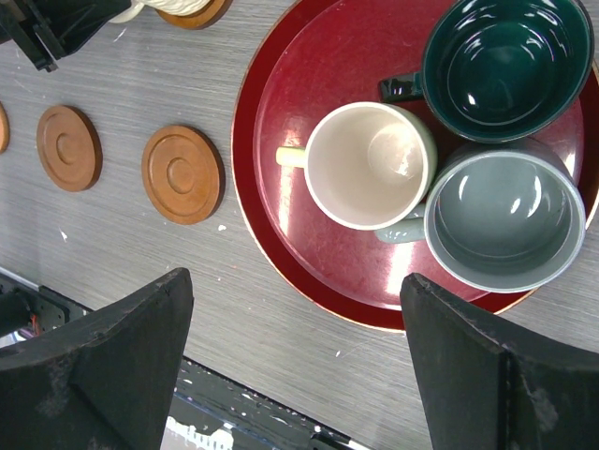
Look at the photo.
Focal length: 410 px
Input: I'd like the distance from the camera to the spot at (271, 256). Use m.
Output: about 0.404 m
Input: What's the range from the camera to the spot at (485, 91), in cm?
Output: about 30.1 cm
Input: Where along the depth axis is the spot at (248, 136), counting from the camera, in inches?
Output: about 15.7 in
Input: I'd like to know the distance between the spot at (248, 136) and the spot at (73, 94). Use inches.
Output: about 10.4 in
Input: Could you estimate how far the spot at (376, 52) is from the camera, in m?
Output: about 0.337 m
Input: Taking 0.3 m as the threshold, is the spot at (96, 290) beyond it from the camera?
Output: yes
